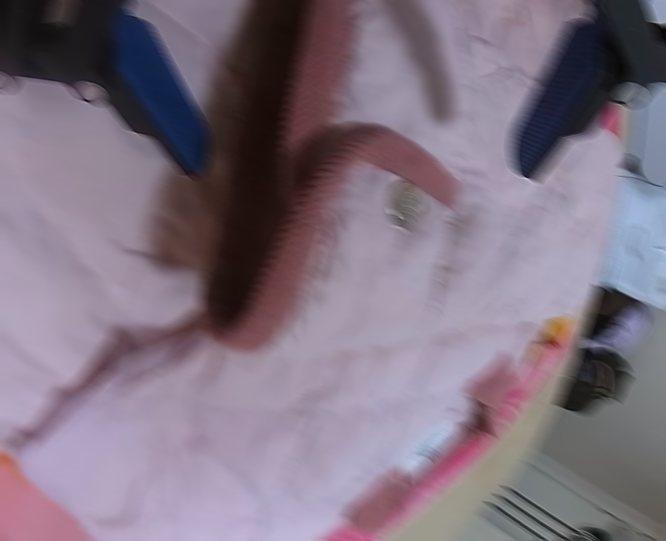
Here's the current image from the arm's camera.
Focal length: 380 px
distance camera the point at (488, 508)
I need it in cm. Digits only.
246.7

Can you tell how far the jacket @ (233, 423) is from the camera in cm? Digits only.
14.6

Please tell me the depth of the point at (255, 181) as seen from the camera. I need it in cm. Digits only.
11.0

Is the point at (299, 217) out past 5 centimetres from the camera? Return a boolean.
True

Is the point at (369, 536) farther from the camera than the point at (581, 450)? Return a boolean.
False

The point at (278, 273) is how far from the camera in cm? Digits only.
9.0

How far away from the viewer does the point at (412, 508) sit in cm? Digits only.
47.5

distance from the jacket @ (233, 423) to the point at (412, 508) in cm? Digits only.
46.6

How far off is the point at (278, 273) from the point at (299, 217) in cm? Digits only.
1.4

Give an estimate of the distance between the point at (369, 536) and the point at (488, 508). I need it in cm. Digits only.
285.9

